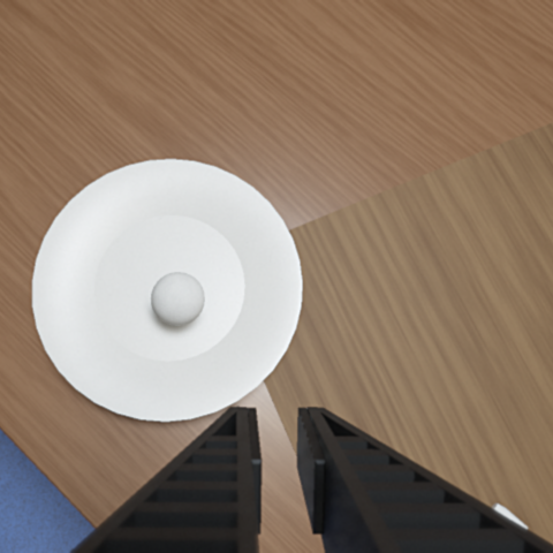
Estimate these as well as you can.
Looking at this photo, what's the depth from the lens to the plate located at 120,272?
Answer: 45.5 centimetres
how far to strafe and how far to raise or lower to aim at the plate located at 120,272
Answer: Left: 10.6 centimetres and up: 0.2 centimetres
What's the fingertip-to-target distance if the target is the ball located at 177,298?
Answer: 28.8 centimetres
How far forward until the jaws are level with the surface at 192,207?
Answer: 35.1 centimetres
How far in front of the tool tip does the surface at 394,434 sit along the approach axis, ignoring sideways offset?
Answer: 29.8 centimetres
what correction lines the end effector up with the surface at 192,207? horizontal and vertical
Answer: Left: 4.6 centimetres and up: 5.5 centimetres
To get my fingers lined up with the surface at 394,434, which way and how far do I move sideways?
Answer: Right: 11.9 centimetres
